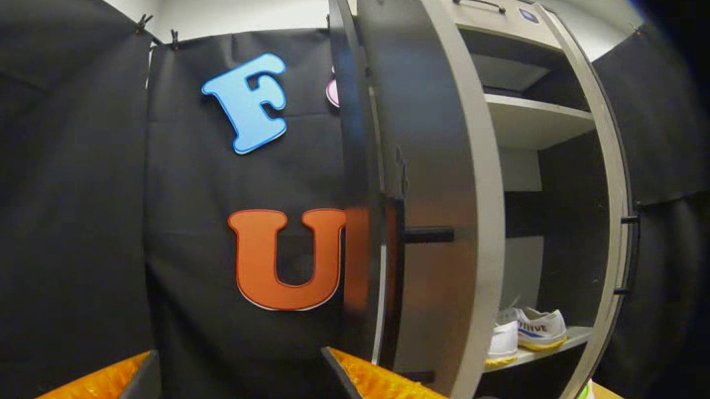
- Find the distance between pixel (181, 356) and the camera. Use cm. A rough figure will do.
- roughly 70 cm
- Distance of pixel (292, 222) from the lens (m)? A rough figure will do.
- roughly 0.84 m
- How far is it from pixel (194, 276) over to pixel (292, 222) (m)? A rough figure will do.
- roughly 0.32 m
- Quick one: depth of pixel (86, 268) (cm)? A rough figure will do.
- roughly 49 cm
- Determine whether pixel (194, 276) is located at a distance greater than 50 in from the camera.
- no
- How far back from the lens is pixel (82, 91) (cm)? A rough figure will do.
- roughly 51 cm
